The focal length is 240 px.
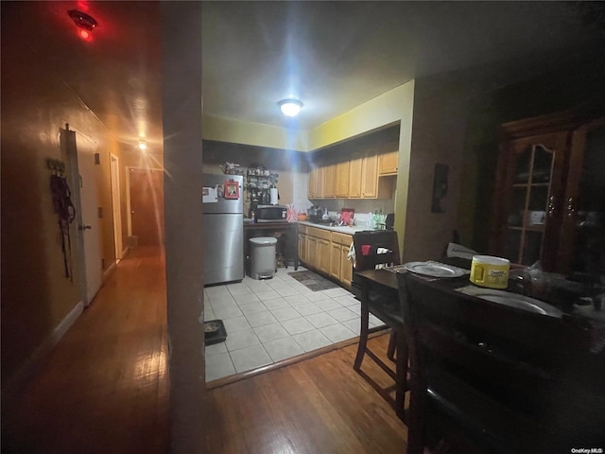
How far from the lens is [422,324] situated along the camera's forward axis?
73 cm

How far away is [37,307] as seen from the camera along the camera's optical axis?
1.68 meters

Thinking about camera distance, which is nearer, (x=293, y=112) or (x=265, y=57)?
(x=265, y=57)

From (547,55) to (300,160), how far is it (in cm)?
342

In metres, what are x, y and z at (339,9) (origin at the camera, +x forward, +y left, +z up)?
(1.37, -0.22, 1.26)

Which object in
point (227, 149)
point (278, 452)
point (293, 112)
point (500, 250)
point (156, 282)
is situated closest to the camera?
point (278, 452)

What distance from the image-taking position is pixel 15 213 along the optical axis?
4.77 feet

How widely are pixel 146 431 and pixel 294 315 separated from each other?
1452 millimetres

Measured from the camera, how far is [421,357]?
2.56 feet

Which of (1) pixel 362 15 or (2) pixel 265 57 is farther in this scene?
(2) pixel 265 57

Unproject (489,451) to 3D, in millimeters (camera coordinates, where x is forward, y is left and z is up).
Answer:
(687, -544, -654)

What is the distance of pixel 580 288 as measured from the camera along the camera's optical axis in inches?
45.0

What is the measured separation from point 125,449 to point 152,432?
0.38 feet

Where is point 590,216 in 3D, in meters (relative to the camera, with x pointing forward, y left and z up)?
(1.70, -2.08, 0.08)

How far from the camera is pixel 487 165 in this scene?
8.02 ft

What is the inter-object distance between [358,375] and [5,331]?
2.15m

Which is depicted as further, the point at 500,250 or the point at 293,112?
the point at 293,112

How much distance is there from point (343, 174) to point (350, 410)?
3067mm

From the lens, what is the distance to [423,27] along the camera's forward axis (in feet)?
5.01

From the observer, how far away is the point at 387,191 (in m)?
3.23

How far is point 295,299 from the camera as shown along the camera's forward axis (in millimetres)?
2896

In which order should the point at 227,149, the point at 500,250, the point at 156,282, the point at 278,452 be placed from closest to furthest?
the point at 278,452 → the point at 500,250 → the point at 156,282 → the point at 227,149

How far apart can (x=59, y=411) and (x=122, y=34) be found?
2.23 m
